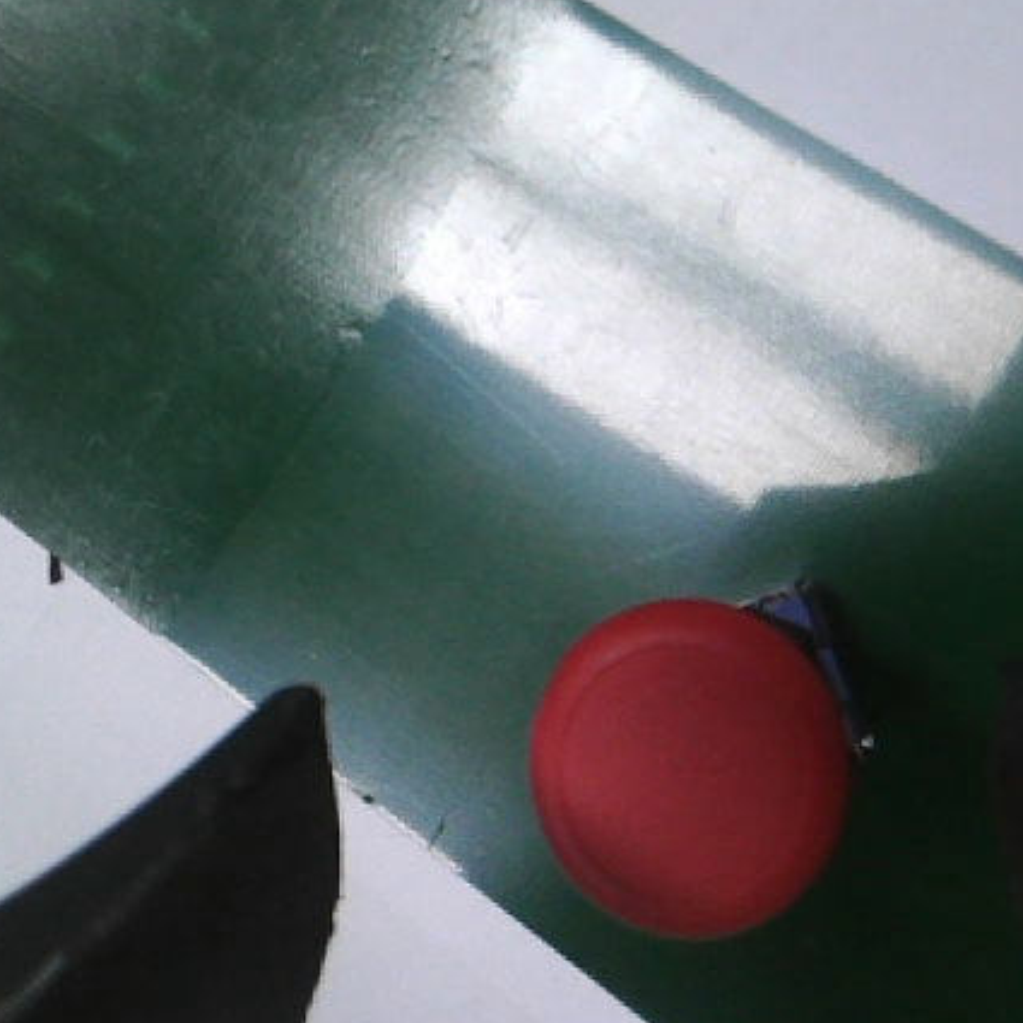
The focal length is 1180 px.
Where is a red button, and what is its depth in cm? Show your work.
Pixel: (689, 747)
Endpoints: (690, 600), (690, 935)
Size in pixels = 935 - 600 = 335 px
Actual size ≈ 3.6 cm
Depth = focal length × actual size / size in pixels = 1180 × 3.6 / 335 = 12.7 cm
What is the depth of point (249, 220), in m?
0.234
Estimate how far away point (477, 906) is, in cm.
28.8
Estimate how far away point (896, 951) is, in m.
0.202
